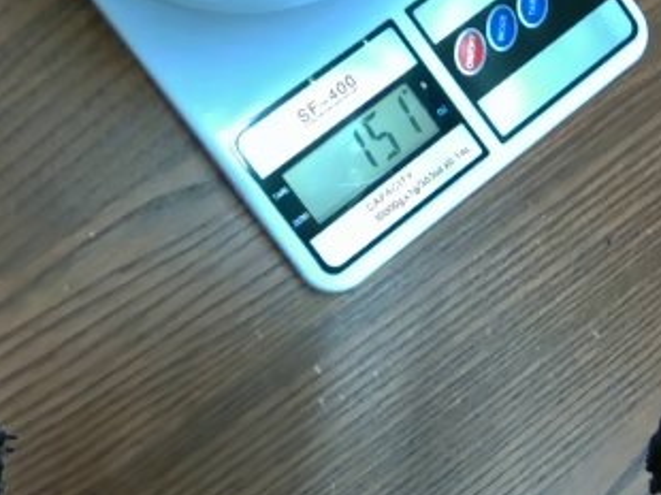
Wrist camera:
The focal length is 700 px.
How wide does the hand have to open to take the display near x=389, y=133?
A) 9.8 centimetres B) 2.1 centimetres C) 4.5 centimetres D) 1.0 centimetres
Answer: B)
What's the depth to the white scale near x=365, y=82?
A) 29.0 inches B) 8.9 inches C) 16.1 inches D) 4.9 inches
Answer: B)
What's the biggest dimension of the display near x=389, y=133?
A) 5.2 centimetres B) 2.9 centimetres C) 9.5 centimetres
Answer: A)
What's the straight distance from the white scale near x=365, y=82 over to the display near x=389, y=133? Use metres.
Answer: 0.018 metres.
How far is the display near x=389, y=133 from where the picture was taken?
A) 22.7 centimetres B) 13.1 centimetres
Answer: A)
